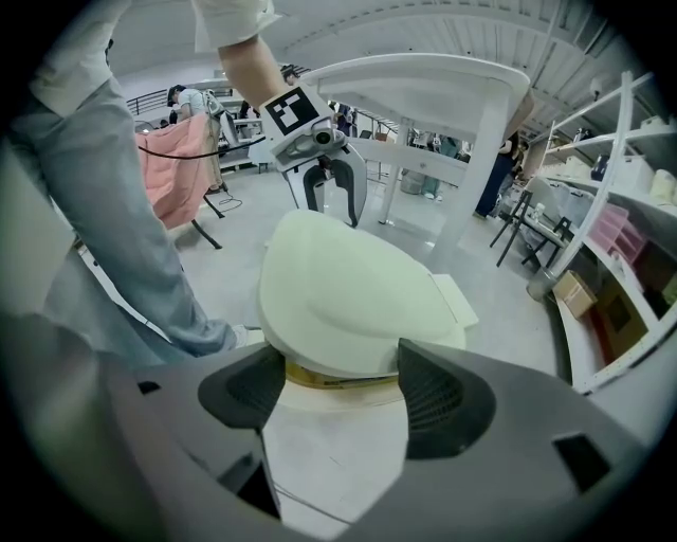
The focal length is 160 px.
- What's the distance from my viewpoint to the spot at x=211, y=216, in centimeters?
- 113 centimeters
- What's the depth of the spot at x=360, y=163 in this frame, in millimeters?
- 206 millimeters
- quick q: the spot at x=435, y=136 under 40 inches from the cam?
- no
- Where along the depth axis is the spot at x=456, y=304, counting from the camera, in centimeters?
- 21 centimeters
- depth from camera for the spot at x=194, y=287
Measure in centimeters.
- 62 centimeters
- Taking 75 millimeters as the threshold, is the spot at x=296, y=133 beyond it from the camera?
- yes
